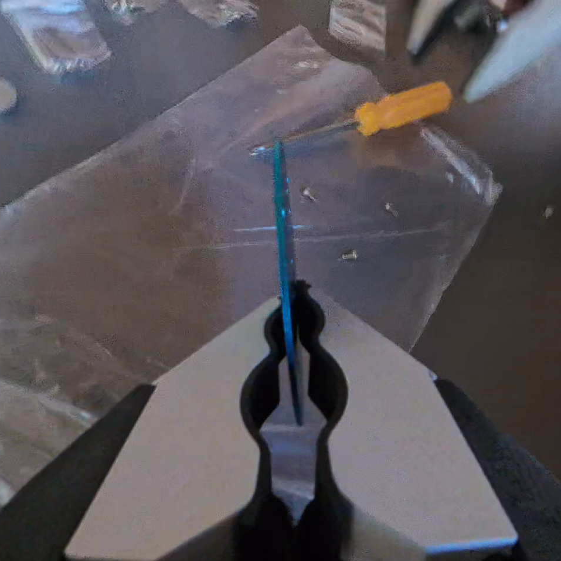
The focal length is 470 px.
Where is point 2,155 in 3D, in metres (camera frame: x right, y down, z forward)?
(-0.123, -0.053, 0.226)

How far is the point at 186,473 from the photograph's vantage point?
73 mm

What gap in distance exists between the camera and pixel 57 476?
0.074 m

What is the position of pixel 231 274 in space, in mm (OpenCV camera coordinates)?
(-22, -1, 222)

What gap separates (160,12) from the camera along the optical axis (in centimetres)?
30.8

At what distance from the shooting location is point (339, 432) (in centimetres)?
8.1

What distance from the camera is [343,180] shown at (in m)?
0.273

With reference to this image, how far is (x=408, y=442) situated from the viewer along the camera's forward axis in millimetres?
78

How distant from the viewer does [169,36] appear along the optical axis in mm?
298

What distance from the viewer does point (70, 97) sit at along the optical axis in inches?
10.00

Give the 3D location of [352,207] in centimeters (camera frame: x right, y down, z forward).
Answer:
(4.0, -3.7, 26.3)

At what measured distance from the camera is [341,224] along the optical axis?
0.837 ft
